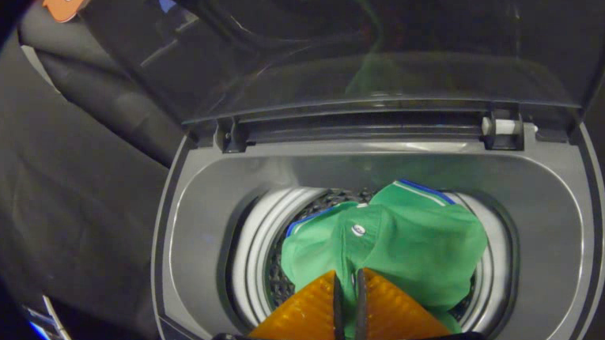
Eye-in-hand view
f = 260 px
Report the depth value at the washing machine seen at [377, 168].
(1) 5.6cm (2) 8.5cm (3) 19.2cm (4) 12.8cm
3
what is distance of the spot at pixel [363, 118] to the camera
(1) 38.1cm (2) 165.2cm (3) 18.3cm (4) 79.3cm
3
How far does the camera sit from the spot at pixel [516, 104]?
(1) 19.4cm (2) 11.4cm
2
